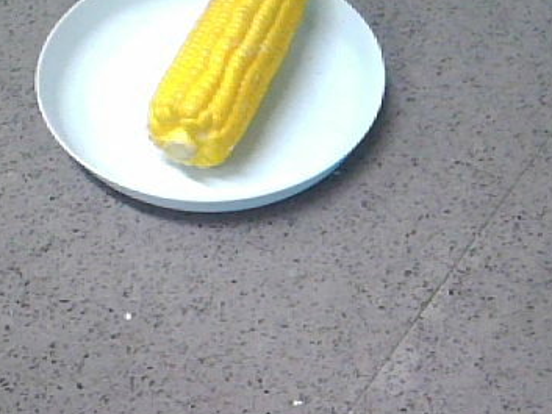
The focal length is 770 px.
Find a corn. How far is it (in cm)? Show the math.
Location: (216, 82)
Edge pixels: (193, 30), (273, 75)
Size in the image = sqrt((273 - 193)^2 + (75 - 30)^2) = 92 px
Physical size: about 4.5 cm
Distance from the camera = focal length * physical size / size in the image = 770 * 4.5 / 92 = 37.7 cm
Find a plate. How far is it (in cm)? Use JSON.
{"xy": [105, 58], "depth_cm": 43.3}
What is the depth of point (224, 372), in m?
0.34
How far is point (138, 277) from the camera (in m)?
0.36
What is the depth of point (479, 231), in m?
0.38
